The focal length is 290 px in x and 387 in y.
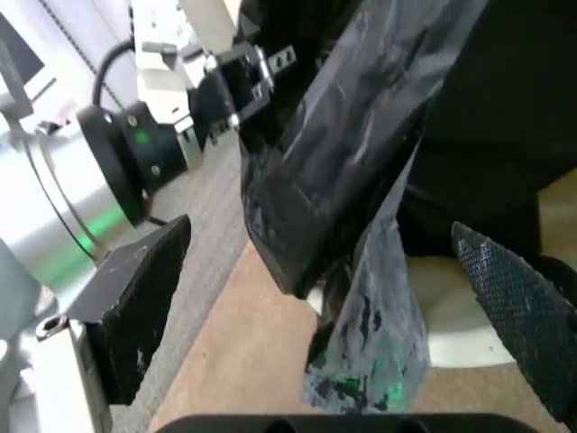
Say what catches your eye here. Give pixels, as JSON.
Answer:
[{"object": "bin", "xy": [450, 316]}]

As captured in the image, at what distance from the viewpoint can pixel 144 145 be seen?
8.28 inches

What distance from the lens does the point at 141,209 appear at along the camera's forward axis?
0.220m

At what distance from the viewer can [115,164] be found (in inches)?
7.72

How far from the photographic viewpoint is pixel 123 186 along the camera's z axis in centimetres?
20.1

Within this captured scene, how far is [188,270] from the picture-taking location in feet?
2.828

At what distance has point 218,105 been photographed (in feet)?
0.707

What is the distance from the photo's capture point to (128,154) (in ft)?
0.674

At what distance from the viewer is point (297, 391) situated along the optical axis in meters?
0.549
